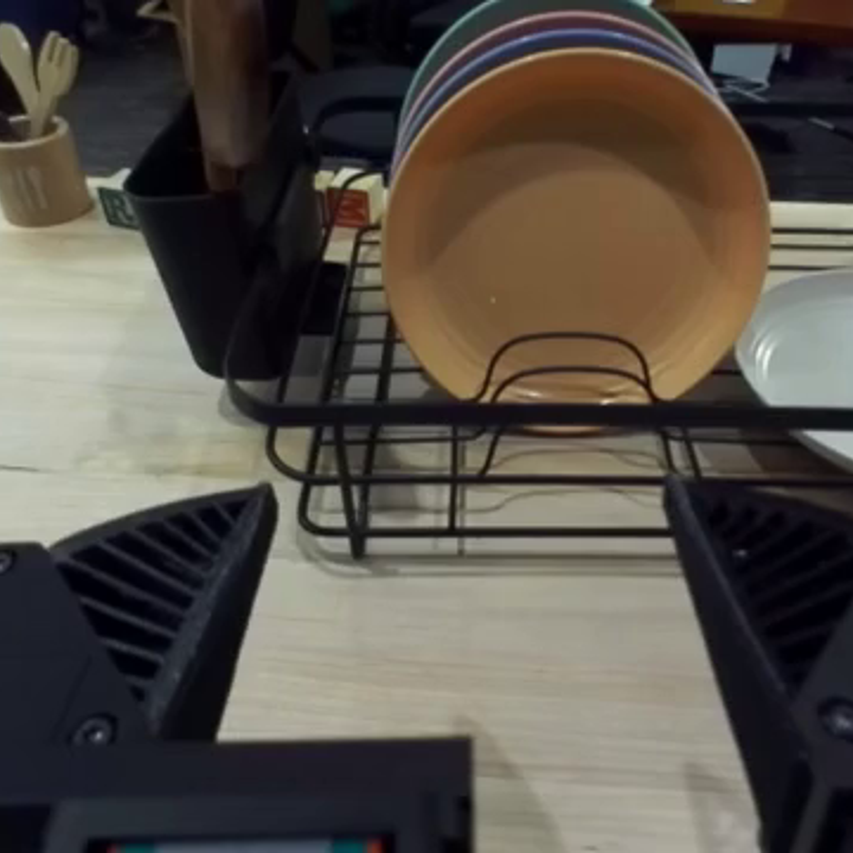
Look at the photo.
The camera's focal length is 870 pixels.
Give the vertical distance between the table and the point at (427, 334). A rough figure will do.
Its height is 2 in.
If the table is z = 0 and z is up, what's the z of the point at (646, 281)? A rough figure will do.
Its height is 3 in.
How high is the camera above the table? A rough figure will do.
The camera is at 11 in.
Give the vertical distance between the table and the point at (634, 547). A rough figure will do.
Its height is 0 in.
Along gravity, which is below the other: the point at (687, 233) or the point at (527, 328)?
It's the point at (527, 328).
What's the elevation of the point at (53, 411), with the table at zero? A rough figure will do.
It's 0 in up.
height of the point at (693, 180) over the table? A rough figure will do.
Its height is 5 in.
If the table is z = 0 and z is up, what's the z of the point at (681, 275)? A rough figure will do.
Its height is 3 in.
